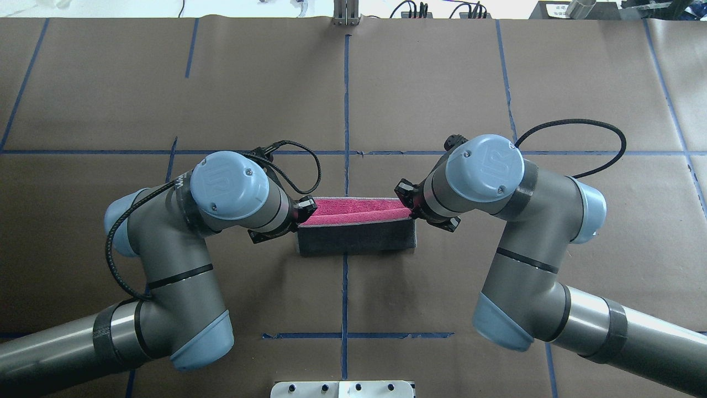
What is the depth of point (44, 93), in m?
0.94
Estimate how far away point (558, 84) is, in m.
0.97
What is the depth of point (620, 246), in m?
0.82
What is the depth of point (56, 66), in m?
0.98
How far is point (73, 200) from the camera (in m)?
0.85
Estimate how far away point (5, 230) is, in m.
0.82
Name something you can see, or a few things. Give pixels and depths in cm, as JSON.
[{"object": "aluminium frame post", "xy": [345, 12], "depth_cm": 99.2}, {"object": "small metal cup", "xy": [577, 9], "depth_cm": 108.0}]
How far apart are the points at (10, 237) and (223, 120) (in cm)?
50.7
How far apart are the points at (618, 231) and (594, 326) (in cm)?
48.7
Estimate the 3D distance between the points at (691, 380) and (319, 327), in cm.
55.6
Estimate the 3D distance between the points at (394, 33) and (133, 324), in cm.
89.4
